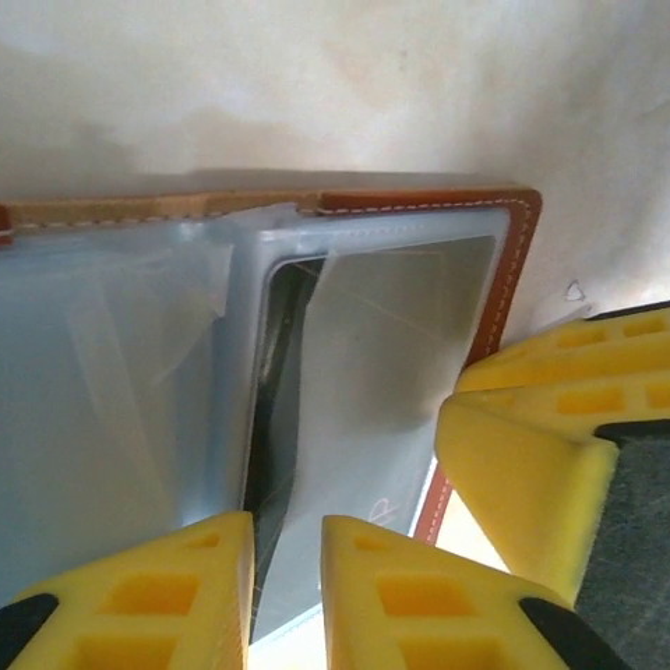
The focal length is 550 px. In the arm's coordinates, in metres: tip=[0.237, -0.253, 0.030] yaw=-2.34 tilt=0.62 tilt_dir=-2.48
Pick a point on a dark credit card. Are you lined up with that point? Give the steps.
Dark credit card: pixel (270, 419)
Going straight down, the gripper lands at: (258, 505)
Error right in the image ~ 0.002 m
Error up in the image ~ 0.018 m
Image right, in the arm's axes = (cos(yaw), sin(yaw)) = (cos(-2.34), sin(-2.34)) = (-0.696, -0.718)
Image up, in the arm's axes = (-sin(yaw), cos(yaw)) = (0.718, -0.696)
Move = error right * image right + error up * image up = 0.002 * (-0.696, -0.718) + 0.018 * (0.718, -0.696) = (0.012, -0.014) m
Goal = tip + move = (0.237, -0.253) + (0.012, -0.014) = (0.249, -0.267) m
Length of the move = sqrt(0.012**2 + (-0.014)**2) = 0.018 m
Lined up (within 0.02 m)? 0.018 < 0.02, so yes
